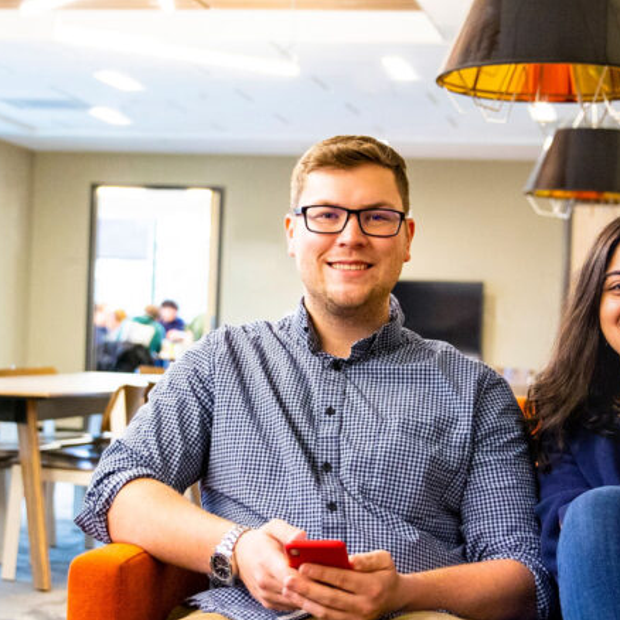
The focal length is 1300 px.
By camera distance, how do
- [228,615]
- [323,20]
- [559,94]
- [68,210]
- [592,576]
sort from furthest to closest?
1. [68,210]
2. [323,20]
3. [559,94]
4. [228,615]
5. [592,576]

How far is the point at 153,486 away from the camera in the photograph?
77.4 inches

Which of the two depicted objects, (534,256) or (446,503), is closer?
(446,503)

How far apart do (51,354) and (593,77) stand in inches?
421

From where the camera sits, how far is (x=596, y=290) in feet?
6.72

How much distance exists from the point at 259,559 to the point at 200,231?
1138 cm

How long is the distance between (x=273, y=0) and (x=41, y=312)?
6039 millimetres

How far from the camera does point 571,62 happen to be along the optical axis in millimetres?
2606

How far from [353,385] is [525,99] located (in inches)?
53.3

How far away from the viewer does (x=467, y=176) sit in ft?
40.9

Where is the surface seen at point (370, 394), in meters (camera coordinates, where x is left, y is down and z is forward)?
(-0.10, 0.13, 2.06)

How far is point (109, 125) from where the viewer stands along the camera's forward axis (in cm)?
1149

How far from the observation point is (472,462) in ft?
6.68

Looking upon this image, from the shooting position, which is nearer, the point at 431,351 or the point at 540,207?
the point at 431,351

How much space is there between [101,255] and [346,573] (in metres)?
11.8

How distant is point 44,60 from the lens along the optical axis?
8.65m

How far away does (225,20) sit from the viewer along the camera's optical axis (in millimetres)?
7933

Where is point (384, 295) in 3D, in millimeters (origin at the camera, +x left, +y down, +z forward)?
(-121, -24, 2117)

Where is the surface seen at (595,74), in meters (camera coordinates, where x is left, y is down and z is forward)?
(-0.66, -0.54, 3.04)

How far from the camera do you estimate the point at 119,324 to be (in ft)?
43.2

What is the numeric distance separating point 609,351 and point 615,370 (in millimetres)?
31

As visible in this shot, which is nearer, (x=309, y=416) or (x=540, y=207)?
(x=309, y=416)

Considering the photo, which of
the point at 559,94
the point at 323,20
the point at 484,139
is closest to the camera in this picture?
the point at 559,94
